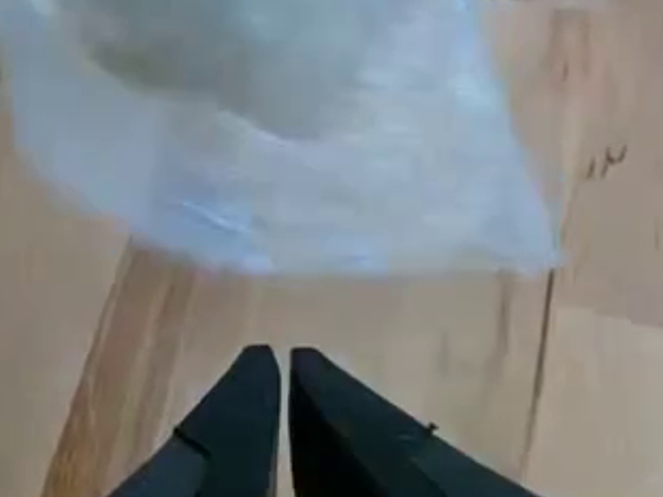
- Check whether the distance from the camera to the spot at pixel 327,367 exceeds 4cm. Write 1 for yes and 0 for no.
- 1
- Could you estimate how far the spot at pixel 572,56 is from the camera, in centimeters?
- 25cm
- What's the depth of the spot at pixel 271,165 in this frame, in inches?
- 9in
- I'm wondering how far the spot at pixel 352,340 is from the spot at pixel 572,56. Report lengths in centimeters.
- 12cm
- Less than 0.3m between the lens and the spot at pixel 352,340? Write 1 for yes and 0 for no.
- 1
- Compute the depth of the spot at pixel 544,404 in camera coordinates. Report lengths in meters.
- 0.21m
